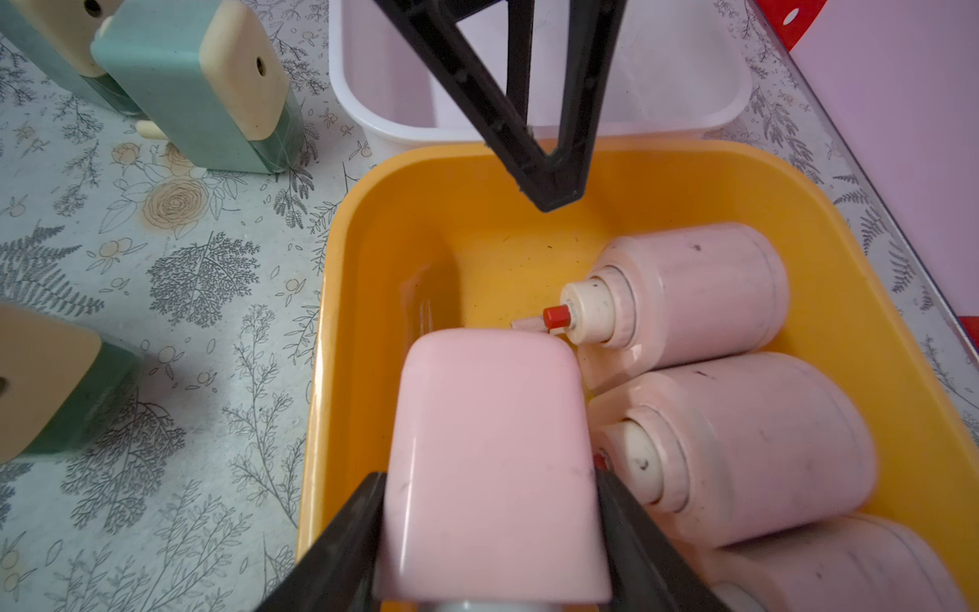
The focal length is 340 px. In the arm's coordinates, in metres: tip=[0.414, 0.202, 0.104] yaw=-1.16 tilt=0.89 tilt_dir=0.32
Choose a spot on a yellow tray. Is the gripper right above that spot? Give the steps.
Yellow tray: pixel (446, 253)
Going straight down, the gripper lands at: (485, 495)
Gap right in the picture ≈ -0.015 m
Gap up in the picture ≈ 0.120 m
Picture right, in the arm's axes = (cos(yaw), sin(yaw)) = (cos(-1.16), sin(-1.16)) = (0.399, -0.917)
Picture up, in the arm's axes = (-sin(yaw), cos(yaw)) = (0.917, 0.399)
Move = gap right · picture right + gap up · picture up = -0.015 · (0.399, -0.917) + 0.120 · (0.917, 0.399) = (0.104, 0.062) m
Target = tip + move = (0.414, 0.202) + (0.104, 0.062) = (0.518, 0.264) m
Distance to move = √(0.104² + 0.062²) = 0.121 m
Lined up (within 0.02 m)? 0.121 ≥ 0.02, so no
